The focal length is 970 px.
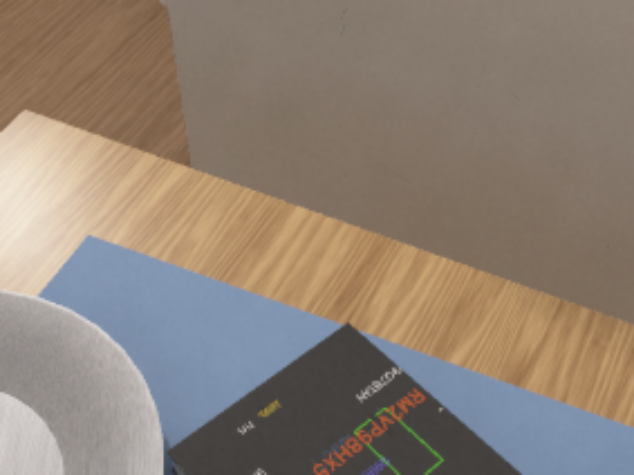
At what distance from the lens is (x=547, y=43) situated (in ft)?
2.34

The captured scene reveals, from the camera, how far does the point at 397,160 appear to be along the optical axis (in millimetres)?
863

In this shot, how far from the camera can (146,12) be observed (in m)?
2.16

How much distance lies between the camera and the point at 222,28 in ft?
2.80

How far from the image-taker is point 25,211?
0.64 meters

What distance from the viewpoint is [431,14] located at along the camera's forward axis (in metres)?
0.74

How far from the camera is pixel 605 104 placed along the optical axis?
72.4cm

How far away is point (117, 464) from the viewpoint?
0.49 metres
